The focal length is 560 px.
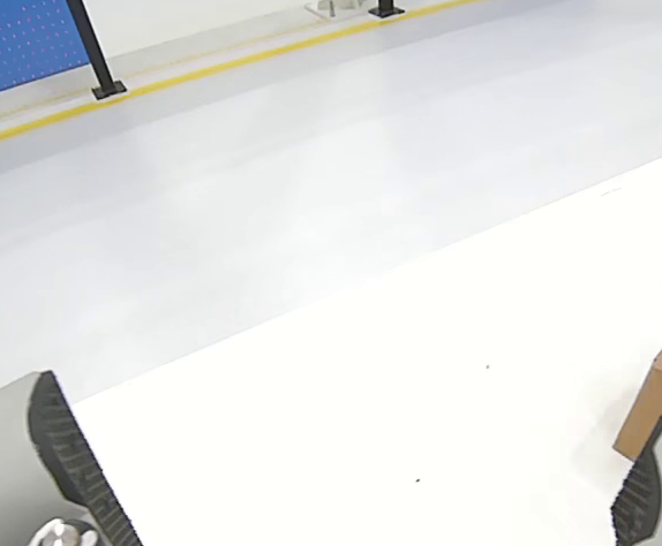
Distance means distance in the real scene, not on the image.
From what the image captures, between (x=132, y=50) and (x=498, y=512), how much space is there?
270.5 cm

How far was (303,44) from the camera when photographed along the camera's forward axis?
2.883m

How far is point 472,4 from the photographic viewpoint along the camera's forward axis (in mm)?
3107

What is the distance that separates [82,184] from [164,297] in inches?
30.30

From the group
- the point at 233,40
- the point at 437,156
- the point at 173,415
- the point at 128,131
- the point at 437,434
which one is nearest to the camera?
the point at 437,434

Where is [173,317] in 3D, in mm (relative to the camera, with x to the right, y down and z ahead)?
(-403, 114, 1445)

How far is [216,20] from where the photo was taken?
2.701 meters

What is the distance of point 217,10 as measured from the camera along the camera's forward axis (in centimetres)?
268.5

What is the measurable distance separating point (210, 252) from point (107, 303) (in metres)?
0.315

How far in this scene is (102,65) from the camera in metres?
2.568

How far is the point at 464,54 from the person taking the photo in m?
2.593

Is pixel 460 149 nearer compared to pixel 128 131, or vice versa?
pixel 460 149

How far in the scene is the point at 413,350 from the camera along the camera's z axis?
41.9 cm

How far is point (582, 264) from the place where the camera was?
478mm

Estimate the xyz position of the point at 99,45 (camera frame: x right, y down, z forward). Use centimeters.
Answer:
(-95.3, -92.6, 253.5)

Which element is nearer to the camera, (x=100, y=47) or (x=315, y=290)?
(x=315, y=290)

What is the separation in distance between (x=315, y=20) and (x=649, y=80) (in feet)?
5.161

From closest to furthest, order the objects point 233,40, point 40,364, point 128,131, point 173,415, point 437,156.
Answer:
point 173,415, point 40,364, point 437,156, point 128,131, point 233,40

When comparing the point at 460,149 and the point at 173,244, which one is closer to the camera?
the point at 173,244

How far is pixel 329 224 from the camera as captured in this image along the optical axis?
169.3 centimetres

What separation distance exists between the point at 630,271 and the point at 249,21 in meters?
2.680

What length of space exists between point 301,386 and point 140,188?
1729 millimetres

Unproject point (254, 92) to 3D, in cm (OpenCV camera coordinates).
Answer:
(-31.5, -73.4, 250.4)
